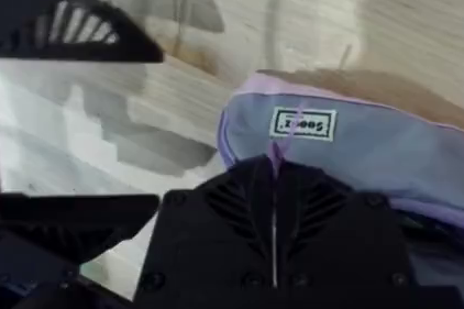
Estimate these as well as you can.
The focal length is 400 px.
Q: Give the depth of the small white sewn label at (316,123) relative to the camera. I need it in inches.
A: Roughly 9.7 in
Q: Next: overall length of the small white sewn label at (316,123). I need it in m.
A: Roughly 0.039 m
